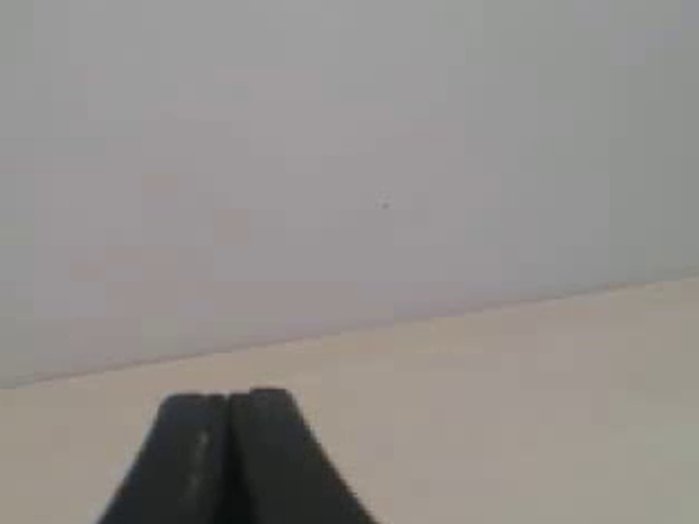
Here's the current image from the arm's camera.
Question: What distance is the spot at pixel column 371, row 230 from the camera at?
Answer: 70.5 centimeters

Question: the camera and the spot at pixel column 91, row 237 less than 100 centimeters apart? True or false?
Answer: true

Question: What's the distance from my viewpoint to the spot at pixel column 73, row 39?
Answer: 63.3 centimeters

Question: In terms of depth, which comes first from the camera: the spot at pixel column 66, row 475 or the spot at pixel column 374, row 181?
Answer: the spot at pixel column 66, row 475

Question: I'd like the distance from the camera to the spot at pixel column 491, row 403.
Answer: 62.1 centimeters

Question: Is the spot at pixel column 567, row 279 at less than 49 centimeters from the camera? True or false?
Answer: false

